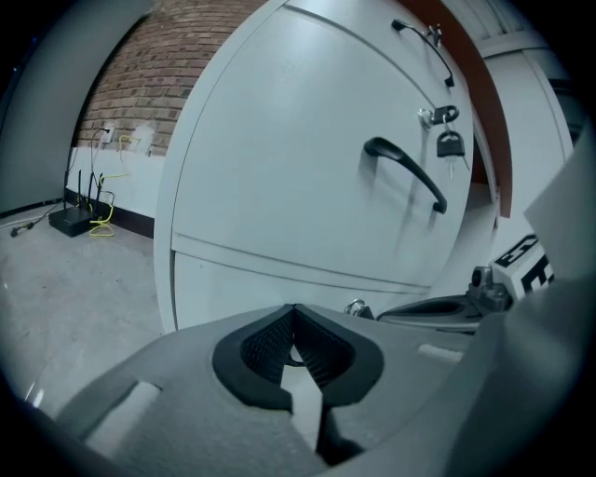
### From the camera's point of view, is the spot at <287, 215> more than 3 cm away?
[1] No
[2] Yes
2

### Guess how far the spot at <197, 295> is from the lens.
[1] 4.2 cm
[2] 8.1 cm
2

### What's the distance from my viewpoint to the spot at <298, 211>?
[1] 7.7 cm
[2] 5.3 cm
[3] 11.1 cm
1

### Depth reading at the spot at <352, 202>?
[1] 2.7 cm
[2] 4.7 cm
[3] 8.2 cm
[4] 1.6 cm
3

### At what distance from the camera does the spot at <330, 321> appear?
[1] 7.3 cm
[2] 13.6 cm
1

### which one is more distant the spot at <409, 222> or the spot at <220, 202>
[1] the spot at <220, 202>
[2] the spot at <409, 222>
2

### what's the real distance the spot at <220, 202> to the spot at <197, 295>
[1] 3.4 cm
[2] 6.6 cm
2

